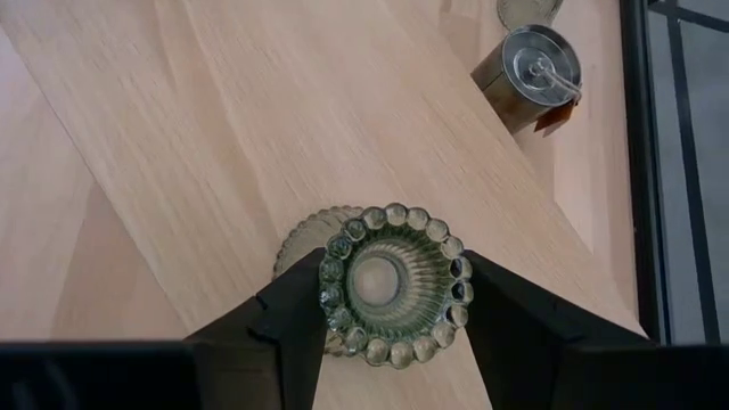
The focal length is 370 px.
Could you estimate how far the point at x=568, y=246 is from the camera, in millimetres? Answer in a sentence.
In camera coordinates, the point at x=568, y=246 has a depth of 208 mm.
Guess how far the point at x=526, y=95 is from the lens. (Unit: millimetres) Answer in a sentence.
The point at x=526, y=95 lies at roughly 294 mm from the camera.
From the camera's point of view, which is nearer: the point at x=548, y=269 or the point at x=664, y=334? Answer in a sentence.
Measured from the camera, the closer of the point at x=548, y=269 and the point at x=664, y=334 is the point at x=548, y=269.
